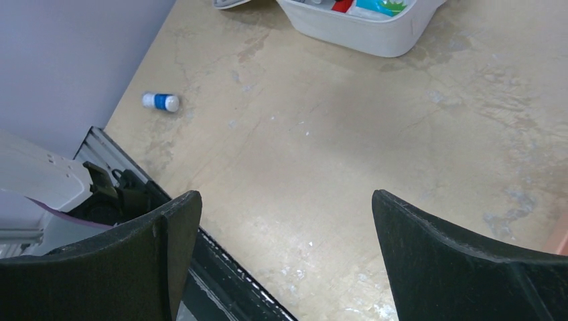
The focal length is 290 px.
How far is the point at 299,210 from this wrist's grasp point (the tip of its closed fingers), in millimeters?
289

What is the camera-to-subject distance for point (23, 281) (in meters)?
0.05

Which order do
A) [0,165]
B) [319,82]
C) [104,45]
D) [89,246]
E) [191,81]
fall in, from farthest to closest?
[104,45] → [191,81] → [319,82] → [0,165] → [89,246]

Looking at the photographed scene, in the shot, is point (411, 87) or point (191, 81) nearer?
point (411, 87)

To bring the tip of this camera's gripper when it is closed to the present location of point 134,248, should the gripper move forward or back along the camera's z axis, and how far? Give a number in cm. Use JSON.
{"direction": "back", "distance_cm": 6.4}

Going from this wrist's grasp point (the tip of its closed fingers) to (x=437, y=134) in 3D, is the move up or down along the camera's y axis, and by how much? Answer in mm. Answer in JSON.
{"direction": "up", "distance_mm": 55}

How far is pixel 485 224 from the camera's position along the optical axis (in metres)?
0.33

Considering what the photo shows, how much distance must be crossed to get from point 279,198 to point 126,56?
532 mm

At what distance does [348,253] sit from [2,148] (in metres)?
0.43

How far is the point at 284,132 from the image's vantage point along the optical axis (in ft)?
1.55

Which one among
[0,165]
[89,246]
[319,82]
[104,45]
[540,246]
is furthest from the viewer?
[104,45]

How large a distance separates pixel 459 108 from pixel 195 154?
17.16 inches

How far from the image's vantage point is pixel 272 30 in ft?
1.72

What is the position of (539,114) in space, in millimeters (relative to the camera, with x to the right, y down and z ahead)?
(287, -58, 329)

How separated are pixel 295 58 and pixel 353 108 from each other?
144 mm

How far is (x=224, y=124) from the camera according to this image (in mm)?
530

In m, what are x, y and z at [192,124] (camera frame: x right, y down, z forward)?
(-0.189, -0.081, 0.566)

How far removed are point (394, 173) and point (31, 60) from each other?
0.70 m

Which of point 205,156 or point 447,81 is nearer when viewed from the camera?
point 447,81

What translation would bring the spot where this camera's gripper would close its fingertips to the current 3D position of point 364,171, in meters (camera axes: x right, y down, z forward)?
(0.106, -0.007, 0.254)

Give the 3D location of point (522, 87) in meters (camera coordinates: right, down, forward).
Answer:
(0.277, -0.093, 0.342)

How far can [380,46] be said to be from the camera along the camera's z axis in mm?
397

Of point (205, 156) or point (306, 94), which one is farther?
point (205, 156)

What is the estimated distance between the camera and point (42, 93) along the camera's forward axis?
0.60m

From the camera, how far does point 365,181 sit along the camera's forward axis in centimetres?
40.0

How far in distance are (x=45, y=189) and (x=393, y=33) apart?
1.634 ft

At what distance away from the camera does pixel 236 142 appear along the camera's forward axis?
20.14 inches
